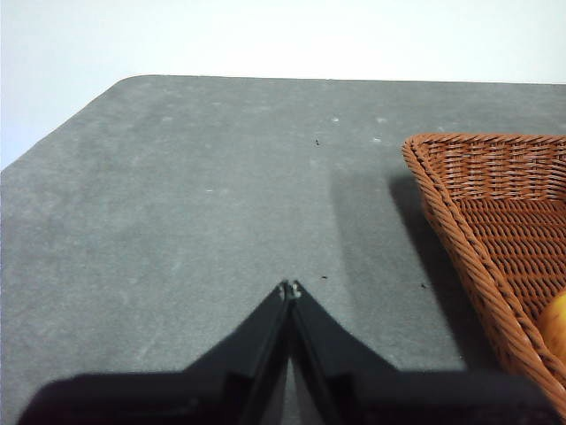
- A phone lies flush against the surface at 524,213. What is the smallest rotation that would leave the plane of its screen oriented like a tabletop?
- 0 degrees
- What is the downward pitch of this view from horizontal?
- 34 degrees
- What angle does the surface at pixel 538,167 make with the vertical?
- 22 degrees
